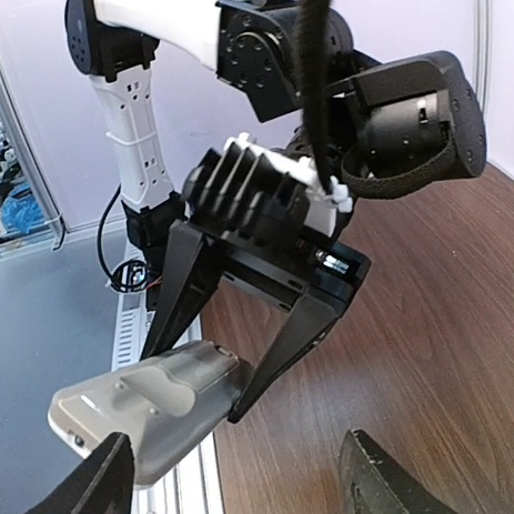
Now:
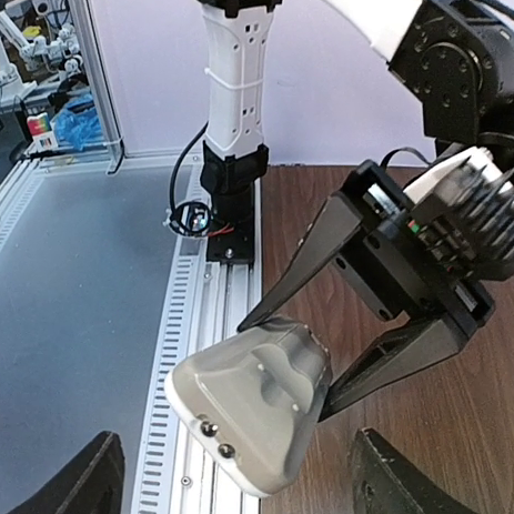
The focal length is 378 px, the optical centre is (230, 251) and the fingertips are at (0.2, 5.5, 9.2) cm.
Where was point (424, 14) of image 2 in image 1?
[226, 19]
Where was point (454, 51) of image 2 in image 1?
[248, 36]
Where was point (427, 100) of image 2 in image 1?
[248, 89]
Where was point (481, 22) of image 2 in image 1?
[278, 7]
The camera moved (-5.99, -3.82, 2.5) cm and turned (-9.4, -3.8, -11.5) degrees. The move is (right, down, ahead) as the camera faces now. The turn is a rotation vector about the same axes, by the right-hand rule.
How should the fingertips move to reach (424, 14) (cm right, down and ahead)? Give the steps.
Match in image 1: (226, 19)
Lens distortion: too large to triangulate
Estimated depth ≈ 15.4 cm
Right of the camera ≈ 10.3 cm
Down from the camera ≈ -12.6 cm
From the fingertips = (right, down, depth) − fingertips = (10.3, -12.6, 15.4) − (0.2, 5.5, 9.2) = (10.1, -18.1, 6.2) cm
Between the fingers? no
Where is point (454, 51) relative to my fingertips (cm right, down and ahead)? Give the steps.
Match in image 1: (248, 36)
Lens distortion: too large to triangulate
Estimated depth ≈ 14.6 cm
Right of the camera ≈ 11.1 cm
Down from the camera ≈ -9.9 cm
From the fingertips = (right, down, depth) − fingertips = (11.1, -9.9, 14.6) − (0.2, 5.5, 9.2) = (10.9, -15.4, 5.4) cm
Between the fingers? no
